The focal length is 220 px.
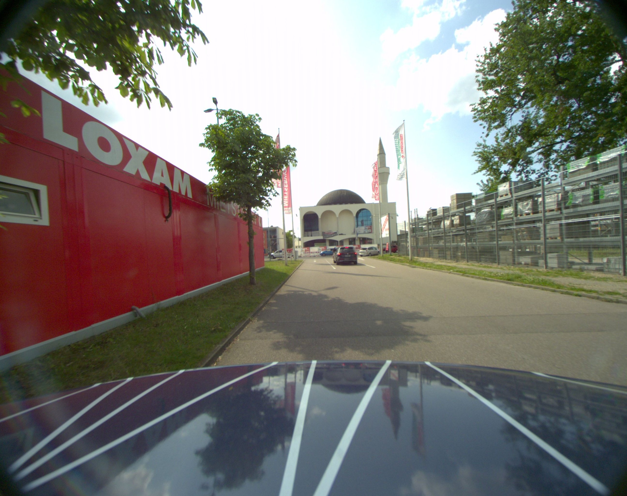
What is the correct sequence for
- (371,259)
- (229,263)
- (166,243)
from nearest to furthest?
(166,243), (229,263), (371,259)

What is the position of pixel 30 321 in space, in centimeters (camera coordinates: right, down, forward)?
(-363, 90, 281)

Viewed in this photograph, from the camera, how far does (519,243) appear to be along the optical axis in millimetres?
11090

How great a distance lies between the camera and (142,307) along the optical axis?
4.59 meters

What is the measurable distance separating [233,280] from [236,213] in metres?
3.16

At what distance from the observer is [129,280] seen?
4316 mm

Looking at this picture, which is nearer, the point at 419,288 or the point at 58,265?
the point at 58,265

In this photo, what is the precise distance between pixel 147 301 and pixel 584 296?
11.0 m

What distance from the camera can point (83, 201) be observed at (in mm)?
3534

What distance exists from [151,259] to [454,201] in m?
19.1

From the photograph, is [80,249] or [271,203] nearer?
[80,249]

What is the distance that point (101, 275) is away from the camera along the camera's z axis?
148 inches

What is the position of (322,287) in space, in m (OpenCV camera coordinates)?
(0.31, 1.52, 9.05)

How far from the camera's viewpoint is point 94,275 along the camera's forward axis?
366cm

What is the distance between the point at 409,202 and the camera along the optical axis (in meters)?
18.5

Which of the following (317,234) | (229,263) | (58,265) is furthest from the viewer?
(317,234)

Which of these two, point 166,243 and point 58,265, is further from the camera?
point 166,243

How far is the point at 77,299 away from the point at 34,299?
51 centimetres

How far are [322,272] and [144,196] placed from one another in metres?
11.1

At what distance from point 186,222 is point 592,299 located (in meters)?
11.0

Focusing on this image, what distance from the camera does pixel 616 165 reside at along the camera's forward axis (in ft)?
25.1

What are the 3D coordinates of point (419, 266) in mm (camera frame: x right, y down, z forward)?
(7254, 1116, 15284)

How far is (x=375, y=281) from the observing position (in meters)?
10.2
